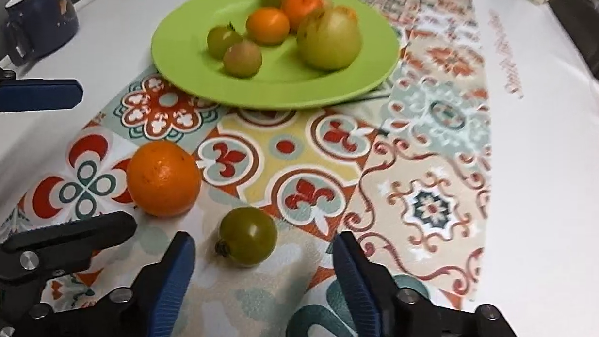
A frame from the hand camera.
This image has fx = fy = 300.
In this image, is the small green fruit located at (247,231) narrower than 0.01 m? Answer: Nope
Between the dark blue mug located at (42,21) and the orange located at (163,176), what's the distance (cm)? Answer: 29.0 cm
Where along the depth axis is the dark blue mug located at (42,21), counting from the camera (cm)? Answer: 24.9 cm
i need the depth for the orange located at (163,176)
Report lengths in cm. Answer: 13.7 cm
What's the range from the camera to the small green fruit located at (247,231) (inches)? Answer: 5.1 in
